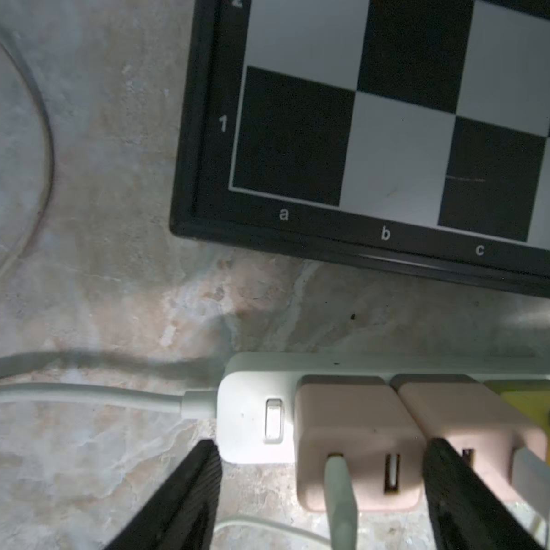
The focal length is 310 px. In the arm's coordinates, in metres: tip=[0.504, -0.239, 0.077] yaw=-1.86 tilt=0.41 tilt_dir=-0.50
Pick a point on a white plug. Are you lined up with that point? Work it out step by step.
White plug: pixel (338, 490)
Spot straight below the gripper: (318, 454)
Error right in the picture ≈ 0.004 m
Error up in the picture ≈ -0.002 m
Picture right, in the arm's axes = (cos(yaw), sin(yaw)) = (cos(-1.86), sin(-1.86)) = (-0.285, -0.958)
Picture up, in the arm's axes = (-sin(yaw), cos(yaw)) = (0.958, -0.285)
Move = error right * picture right + error up * picture up = 0.004 * (-0.285, -0.958) + (-0.002) * (0.958, -0.285) = (-0.003, -0.003) m
Target = tip + move = (0.504, -0.239) + (-0.003, -0.003) = (0.501, -0.242) m
Distance to move = sqrt((-0.003)^2 + (-0.003)^2) = 0.004 m
Lined up (within 0.02 m)? 0.004 < 0.02, so yes
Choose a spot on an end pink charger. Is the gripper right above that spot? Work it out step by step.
End pink charger: pixel (356, 428)
Spot straight below the gripper: (318, 454)
Error right in the picture ≈ 0.011 m
Error up in the picture ≈ 0.008 m
Picture right, in the arm's axes = (cos(yaw), sin(yaw)) = (cos(-1.86), sin(-1.86)) = (-0.285, -0.958)
Picture up, in the arm's axes = (-sin(yaw), cos(yaw)) = (0.958, -0.285)
Move = error right * picture right + error up * picture up = 0.011 * (-0.285, -0.958) + 0.008 * (0.958, -0.285) = (0.005, -0.013) m
Target = tip + move = (0.504, -0.239) + (0.005, -0.013) = (0.509, -0.252) m
Distance to move = sqrt(0.005^2 + (-0.013)^2) = 0.014 m
Lined up (within 0.02 m)? 0.014 < 0.02, so yes
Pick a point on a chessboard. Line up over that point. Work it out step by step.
Chessboard: pixel (503, 118)
Spot straight below the gripper: (318, 454)
Error right in the picture ≈ 0.075 m
Error up in the picture ≈ 0.108 m
Picture right, in the arm's axes = (cos(yaw), sin(yaw)) = (cos(-1.86), sin(-1.86)) = (-0.285, -0.958)
Picture up, in the arm's axes = (-sin(yaw), cos(yaw)) = (0.958, -0.285)
Move = error right * picture right + error up * picture up = 0.075 * (-0.285, -0.958) + 0.108 * (0.958, -0.285) = (0.082, -0.103) m
Target = tip + move = (0.504, -0.239) + (0.082, -0.103) = (0.586, -0.342) m
Distance to move = sqrt(0.082^2 + (-0.103)^2) = 0.132 m
Lined up to begin with (within 0.02 m)? 0.132 >= 0.02, so no
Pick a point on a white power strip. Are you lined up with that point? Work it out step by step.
White power strip: pixel (245, 419)
Spot straight below the gripper: (318, 454)
Error right in the picture ≈ -0.027 m
Error up in the picture ≈ -0.006 m, after correcting for the viewing angle (in raw pixels, the point is above the landing spot)
Picture right, in the arm's axes = (cos(yaw), sin(yaw)) = (cos(-1.86), sin(-1.86)) = (-0.285, -0.958)
Picture up, in the arm's axes = (-sin(yaw), cos(yaw)) = (0.958, -0.285)
Move = error right * picture right + error up * picture up = -0.027 * (-0.285, -0.958) + (-0.006) * (0.958, -0.285) = (0.002, 0.028) m
Target = tip + move = (0.504, -0.239) + (0.002, 0.028) = (0.506, -0.211) m
Distance to move = sqrt(0.002^2 + 0.028^2) = 0.028 m
Lined up (within 0.02 m)? 0.028 >= 0.02, so no
